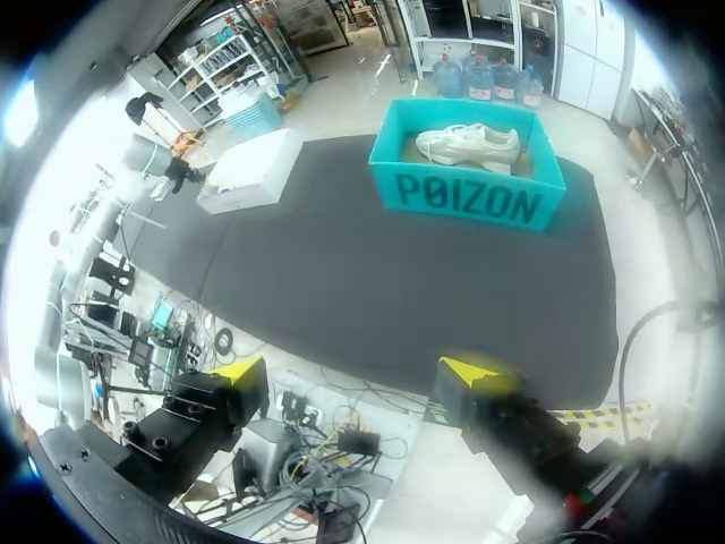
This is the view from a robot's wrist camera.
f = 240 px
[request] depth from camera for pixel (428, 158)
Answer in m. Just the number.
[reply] 0.564
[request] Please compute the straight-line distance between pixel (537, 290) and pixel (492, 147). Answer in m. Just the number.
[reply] 0.347
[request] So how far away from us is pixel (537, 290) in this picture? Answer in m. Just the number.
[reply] 0.395
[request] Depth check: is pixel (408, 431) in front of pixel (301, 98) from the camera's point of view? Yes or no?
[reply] Yes.
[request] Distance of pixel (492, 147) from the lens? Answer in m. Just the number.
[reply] 0.447
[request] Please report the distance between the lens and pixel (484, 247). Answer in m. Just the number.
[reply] 0.467
